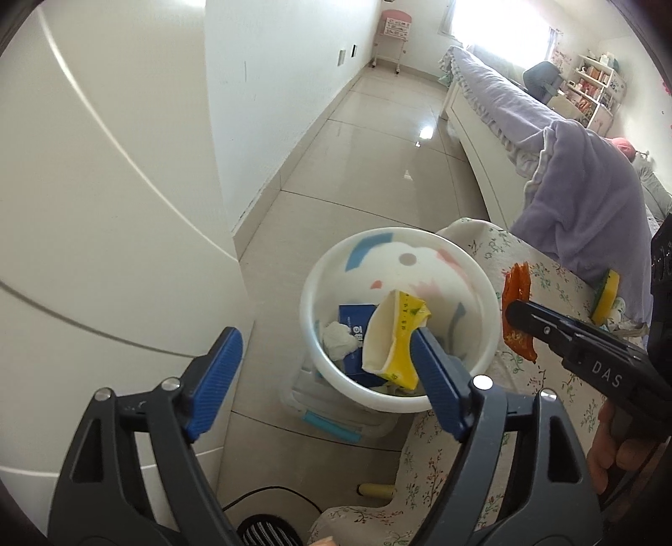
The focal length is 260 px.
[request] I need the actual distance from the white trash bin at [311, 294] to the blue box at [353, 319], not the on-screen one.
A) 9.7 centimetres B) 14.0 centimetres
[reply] A)
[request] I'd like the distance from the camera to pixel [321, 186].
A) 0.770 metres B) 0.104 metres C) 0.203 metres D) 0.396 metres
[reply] A)
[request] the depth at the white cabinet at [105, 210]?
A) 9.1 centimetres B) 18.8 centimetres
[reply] A)
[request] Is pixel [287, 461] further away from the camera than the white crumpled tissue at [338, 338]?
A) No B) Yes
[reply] B)
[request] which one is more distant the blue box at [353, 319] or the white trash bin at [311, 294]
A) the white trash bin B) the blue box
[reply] B)
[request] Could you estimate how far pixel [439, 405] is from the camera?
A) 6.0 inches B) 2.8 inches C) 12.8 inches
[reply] B)
